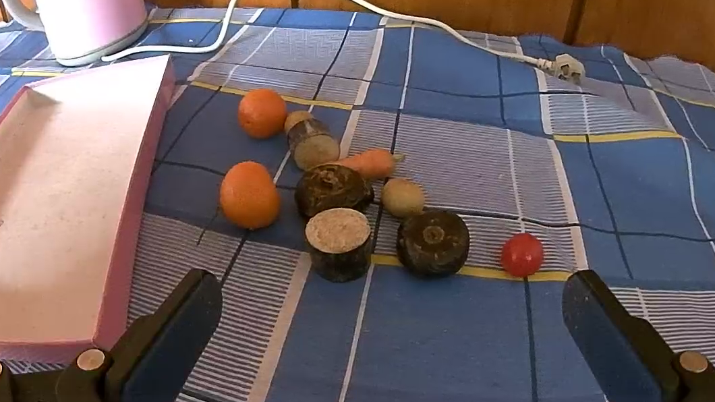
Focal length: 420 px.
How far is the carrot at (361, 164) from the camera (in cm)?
28.2
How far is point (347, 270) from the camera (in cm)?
21.2
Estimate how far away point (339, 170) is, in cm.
26.0
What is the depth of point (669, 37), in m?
0.485
